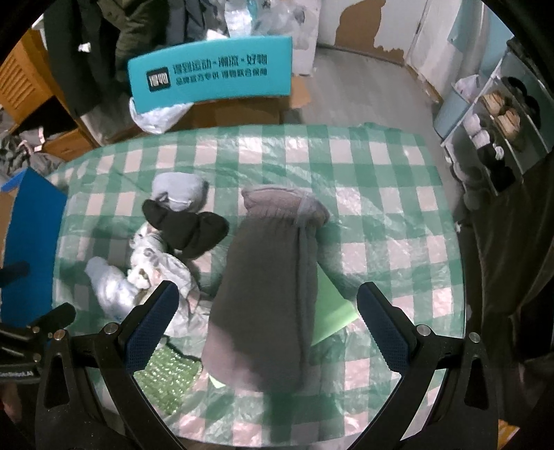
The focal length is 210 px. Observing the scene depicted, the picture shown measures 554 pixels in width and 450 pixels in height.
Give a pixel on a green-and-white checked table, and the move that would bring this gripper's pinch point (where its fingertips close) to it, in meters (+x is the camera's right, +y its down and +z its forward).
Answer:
(373, 193), offset (0.133, -0.076, 0.118)

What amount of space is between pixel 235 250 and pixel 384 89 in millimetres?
1253

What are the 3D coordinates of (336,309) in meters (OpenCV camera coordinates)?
(0.074, 0.094, 0.211)

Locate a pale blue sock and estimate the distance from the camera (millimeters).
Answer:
(178, 190), 209 millimeters

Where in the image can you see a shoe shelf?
(499, 121)

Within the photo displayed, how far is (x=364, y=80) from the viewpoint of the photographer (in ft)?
3.002

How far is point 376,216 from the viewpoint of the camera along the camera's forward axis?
0.788 ft

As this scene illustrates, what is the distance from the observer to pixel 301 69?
0.866m

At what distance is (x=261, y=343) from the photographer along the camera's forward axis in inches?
6.82

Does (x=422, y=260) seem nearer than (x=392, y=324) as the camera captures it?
No

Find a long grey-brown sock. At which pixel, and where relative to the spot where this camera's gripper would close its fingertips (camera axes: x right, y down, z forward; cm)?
[266,286], offset (-0.3, 1.9, 5.6)

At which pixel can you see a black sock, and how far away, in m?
[186,225], 0.207 m

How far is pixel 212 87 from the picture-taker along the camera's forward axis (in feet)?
1.179

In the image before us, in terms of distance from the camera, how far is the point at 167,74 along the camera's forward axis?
318 mm

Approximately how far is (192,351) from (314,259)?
6.53 inches

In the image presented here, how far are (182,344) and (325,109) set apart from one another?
3.081ft

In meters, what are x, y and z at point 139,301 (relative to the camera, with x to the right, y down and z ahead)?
(-0.139, 0.084, 0.190)

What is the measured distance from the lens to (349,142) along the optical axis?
0.859 ft

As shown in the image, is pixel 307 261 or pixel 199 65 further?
pixel 199 65

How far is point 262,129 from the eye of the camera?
0.264 metres

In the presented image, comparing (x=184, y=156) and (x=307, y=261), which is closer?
(x=307, y=261)

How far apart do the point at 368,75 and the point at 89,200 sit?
139.2 centimetres
